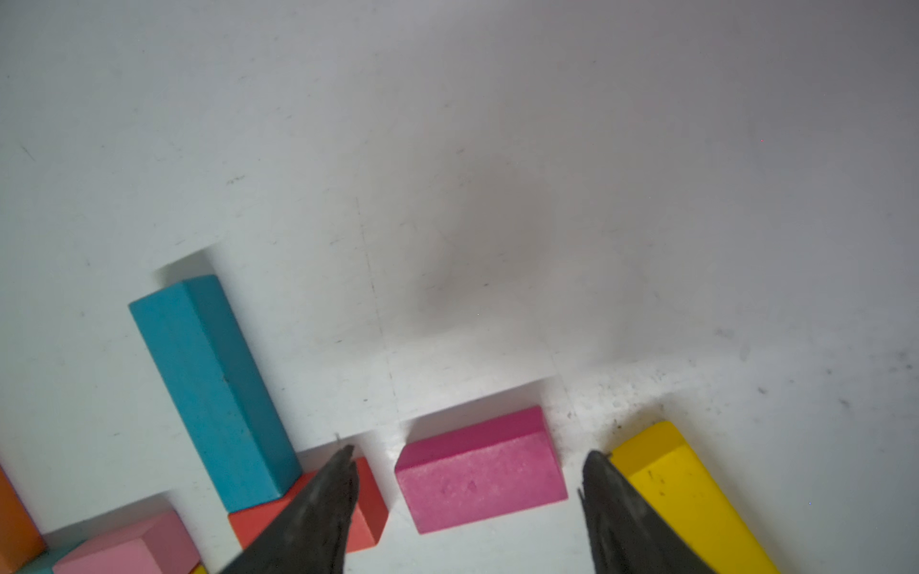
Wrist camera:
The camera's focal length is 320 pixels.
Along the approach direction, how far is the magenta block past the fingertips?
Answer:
~1.4 cm
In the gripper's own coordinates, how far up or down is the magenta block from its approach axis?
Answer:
down: 2.1 cm
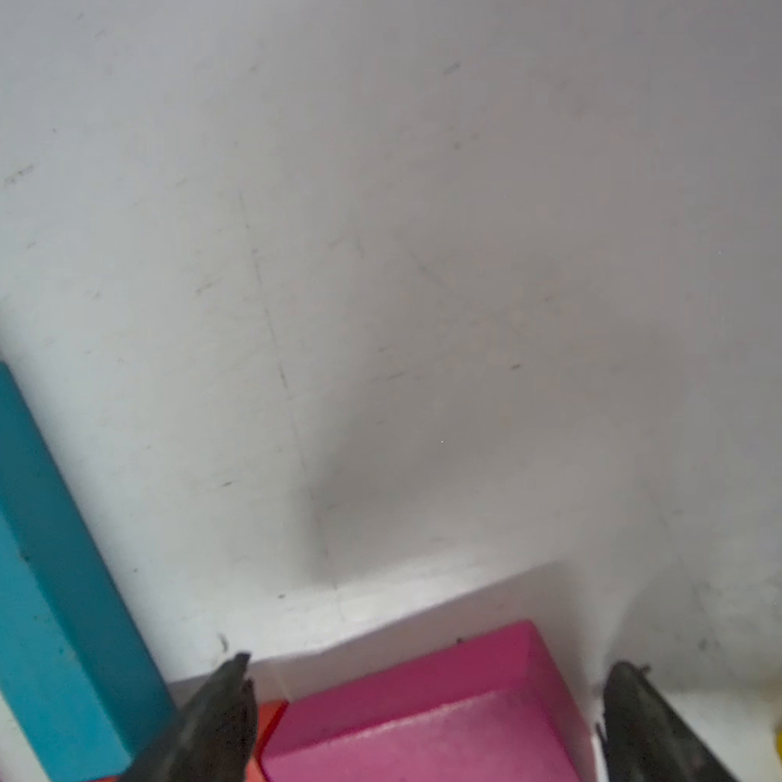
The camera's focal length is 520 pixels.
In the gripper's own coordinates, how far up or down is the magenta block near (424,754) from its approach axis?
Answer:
down: 0.8 cm
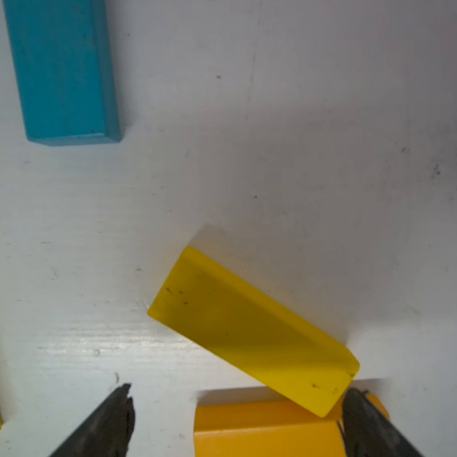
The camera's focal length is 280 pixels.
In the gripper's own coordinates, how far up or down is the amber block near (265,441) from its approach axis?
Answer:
down: 4.1 cm
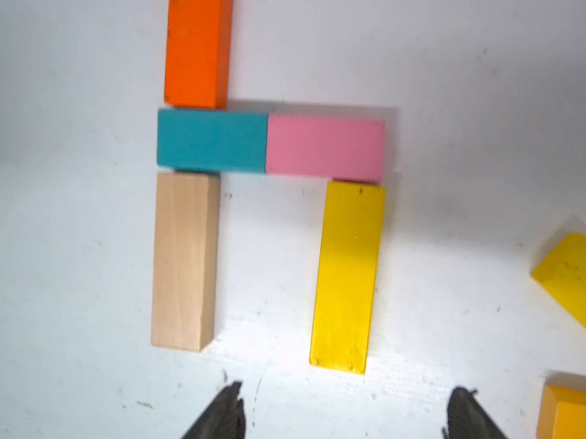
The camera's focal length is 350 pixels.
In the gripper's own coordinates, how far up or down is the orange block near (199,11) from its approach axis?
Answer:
up: 9.1 cm
